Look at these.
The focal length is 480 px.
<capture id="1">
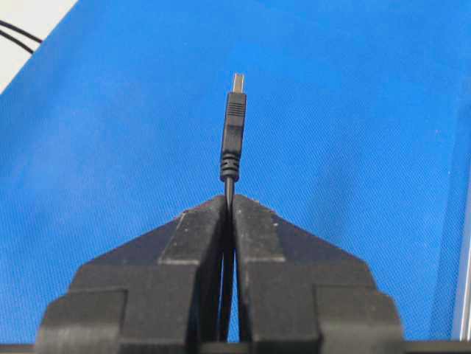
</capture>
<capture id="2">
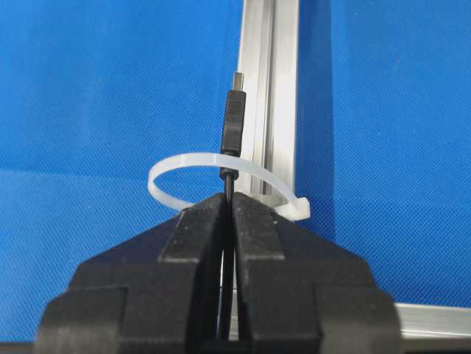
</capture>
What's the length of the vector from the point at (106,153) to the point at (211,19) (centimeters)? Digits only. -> 10.3
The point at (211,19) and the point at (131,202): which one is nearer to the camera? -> point at (131,202)
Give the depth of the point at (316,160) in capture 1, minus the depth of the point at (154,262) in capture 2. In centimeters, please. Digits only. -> 17.8
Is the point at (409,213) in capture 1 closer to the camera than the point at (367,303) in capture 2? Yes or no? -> no
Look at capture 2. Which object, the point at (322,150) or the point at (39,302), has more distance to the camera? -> point at (322,150)
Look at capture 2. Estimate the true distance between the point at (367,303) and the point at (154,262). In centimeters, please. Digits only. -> 3.5
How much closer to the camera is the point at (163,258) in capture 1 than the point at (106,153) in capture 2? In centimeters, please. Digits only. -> 16.0
